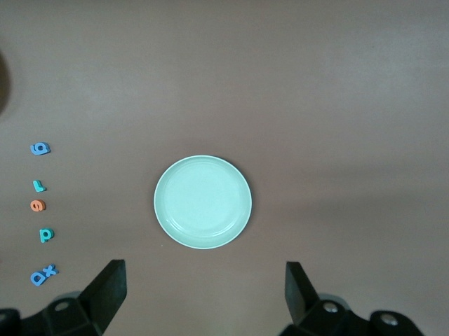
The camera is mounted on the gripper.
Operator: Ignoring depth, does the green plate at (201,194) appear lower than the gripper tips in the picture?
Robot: No.
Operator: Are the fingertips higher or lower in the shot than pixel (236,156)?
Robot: The fingertips are lower in the shot.
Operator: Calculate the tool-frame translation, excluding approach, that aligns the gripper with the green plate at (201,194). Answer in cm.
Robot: Move the gripper 3.7 cm left and 4.0 cm down.
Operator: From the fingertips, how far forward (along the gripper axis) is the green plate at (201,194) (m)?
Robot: The green plate at (201,194): 0.403 m.
